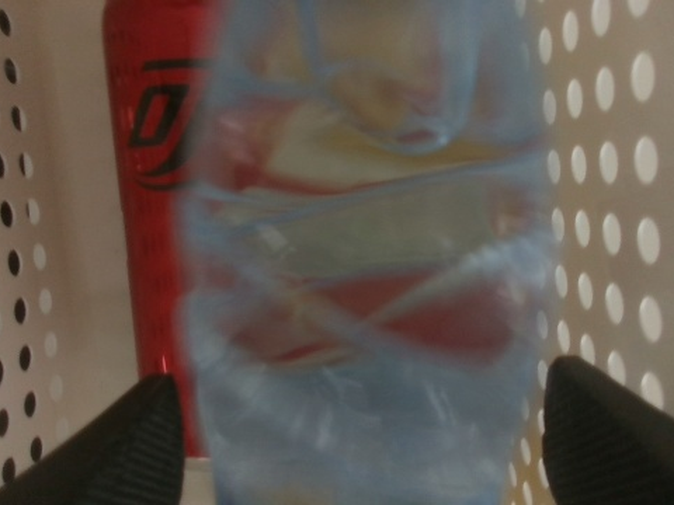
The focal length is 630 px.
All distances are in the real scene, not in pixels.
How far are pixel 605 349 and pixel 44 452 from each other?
8.44 inches

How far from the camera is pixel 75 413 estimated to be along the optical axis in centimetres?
24.8

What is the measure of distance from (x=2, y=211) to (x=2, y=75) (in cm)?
4.6

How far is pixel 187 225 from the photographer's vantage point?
244 mm

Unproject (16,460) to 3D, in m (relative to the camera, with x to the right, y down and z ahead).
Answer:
(-0.107, 0.070, 0.216)

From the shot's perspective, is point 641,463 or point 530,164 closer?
point 641,463

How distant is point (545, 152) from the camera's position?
24.4cm

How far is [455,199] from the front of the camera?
0.247 meters

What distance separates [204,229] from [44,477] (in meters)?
0.167

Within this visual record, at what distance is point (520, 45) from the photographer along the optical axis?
0.241 meters

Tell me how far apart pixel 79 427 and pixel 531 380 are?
7.01 inches

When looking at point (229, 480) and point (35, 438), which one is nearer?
point (35, 438)

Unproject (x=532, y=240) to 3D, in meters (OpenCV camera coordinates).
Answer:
(0.077, -0.005, 0.247)

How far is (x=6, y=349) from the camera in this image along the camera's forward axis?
21.4cm

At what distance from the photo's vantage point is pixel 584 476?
3.93 inches

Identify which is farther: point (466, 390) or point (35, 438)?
point (466, 390)

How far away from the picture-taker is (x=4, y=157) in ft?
0.709

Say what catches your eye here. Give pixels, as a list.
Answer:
- slim red can [157, 126]
- clear water bottle [368, 281]
